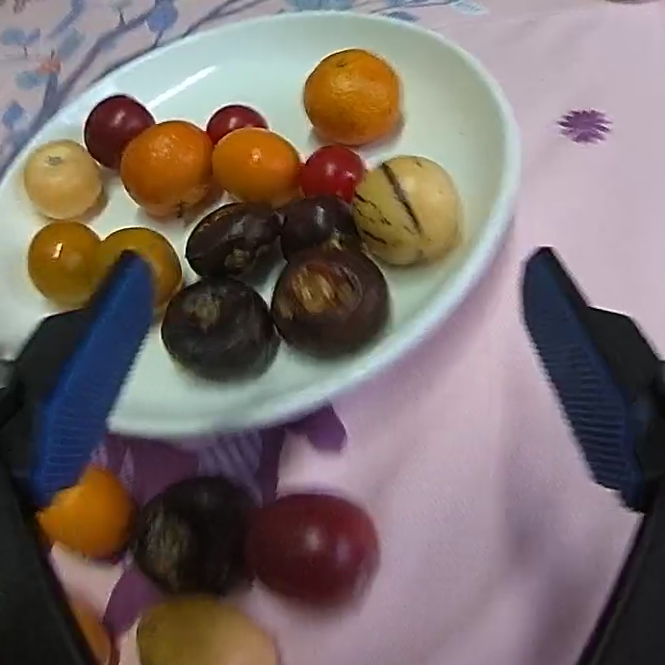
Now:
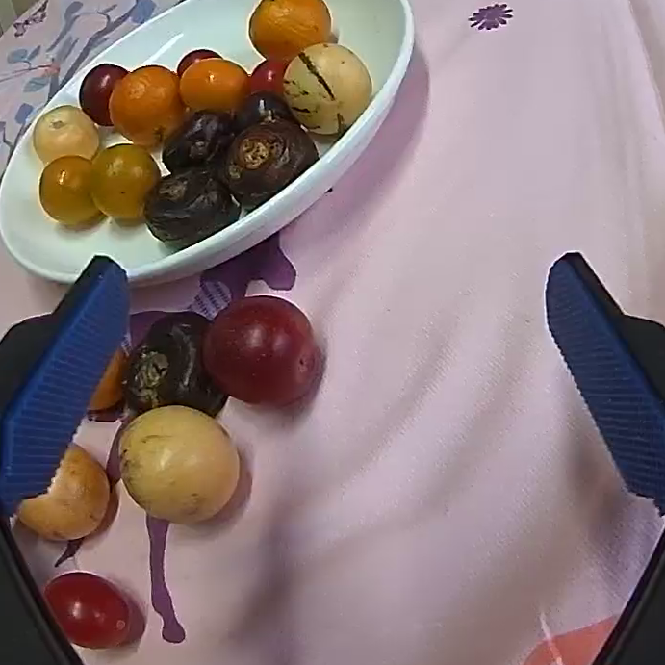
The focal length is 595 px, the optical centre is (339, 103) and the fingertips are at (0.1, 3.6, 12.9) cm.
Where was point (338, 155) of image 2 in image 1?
[424, 325]
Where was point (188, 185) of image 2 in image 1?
[221, 308]
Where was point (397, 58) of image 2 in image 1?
[497, 187]
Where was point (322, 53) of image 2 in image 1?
[413, 172]
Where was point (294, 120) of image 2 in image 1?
[362, 248]
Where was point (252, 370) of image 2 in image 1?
[303, 572]
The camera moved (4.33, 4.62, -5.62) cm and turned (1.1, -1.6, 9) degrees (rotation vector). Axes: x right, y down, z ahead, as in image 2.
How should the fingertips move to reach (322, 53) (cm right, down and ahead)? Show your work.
In image 1: (413, 172)
Lens distortion: small
Without the rotation = (413, 172) rotated by (-1.1, 1.6, -9) degrees = (441, 170)
Parallax in x = 441 − 322 = 119 px
Pixels from centre = 441 − 339 = 102 px
Depth = (focal length × move right − pixels from centre × move ahead) ÷ parallax = (595 × 4.33 − 102 × (-5.62)) ÷ 119 = (2576.35 − (-573.24)) ÷ 119 = 3149.59 ÷ 119 = 26.5 cm
Right of the camera = (x − centre x) × depth ÷ focal length = (322 − 339) × 26.5 ÷ 595 = -0.8 cm
Down from the camera = (y − centre y) × depth ÷ focal length = (53 − 103) × 26.5 ÷ 595 = -2.2 cm
Offset = (right, down, depth) − fingertips = (-0.8, -2.2, 26.5) − (0.1, 3.6, 12.9) = (-0.9, -5.8, 13.6) cm
Would closing now pinch that exact spot? no
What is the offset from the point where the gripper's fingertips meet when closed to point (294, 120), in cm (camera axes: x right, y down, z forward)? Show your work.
In image 1: (362, 248)
Lens distortion: small
Without the rotation = (362, 248) rotated by (-1.1, 1.6, -9) degrees = (402, 254)
Parallax in y = 254 − 120 = 134 px
Pixels from centre = 254 − 103 = 151 px
Depth = (focal length × move down − pixels from centre × move ahead) ÷ parallax = (595 × 4.62 − 151 × (-5.62)) ÷ 134 = (2748.9 − (-848.62)) ÷ 134 = 3597.52 ÷ 134 = 26.8 cm
Right of the camera = (x − centre x) × depth ÷ focal length = (294 − 339) × 26.8 ÷ 595 = -2.0 cm
Down from the camera = (y − centre y) × depth ÷ focal length = (120 − 103) × 26.8 ÷ 595 = 0.8 cm
Offset = (right, down, depth) − fingertips = (-2.0, 0.8, 26.8) − (0.1, 3.6, 12.9) = (-2.1, -2.8, 13.9) cm
Would closing now pinch that exact spot? no
